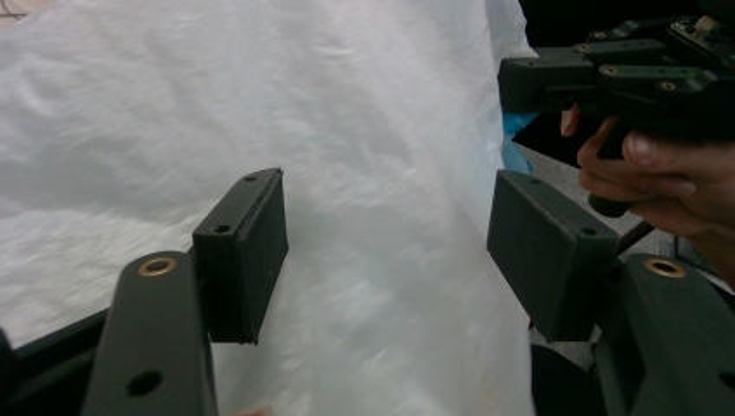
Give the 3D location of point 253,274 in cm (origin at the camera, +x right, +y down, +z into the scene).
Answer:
(-2.5, 1.5, 8.3)

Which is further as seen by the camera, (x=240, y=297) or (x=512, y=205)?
(x=512, y=205)

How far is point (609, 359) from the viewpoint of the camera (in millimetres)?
72

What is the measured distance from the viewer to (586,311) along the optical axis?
0.080 m

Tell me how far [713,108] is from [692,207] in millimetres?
74

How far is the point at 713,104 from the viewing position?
0.530 ft

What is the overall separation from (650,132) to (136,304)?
0.215 metres

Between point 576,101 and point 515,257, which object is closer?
point 515,257

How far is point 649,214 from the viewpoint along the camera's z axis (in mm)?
228

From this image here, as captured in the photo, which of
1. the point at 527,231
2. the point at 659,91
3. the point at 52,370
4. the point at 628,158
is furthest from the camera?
the point at 628,158

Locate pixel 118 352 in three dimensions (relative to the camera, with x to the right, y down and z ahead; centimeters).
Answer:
(-3.4, 2.0, 5.2)

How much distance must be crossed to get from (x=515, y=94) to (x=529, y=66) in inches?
0.55

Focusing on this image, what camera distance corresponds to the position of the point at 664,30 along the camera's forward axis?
18.7 cm

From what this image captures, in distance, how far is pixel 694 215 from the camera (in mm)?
219

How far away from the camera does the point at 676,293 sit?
6.4cm

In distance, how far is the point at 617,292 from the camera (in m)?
0.072

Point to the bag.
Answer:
(347, 130)

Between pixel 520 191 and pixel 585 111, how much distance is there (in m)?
0.114
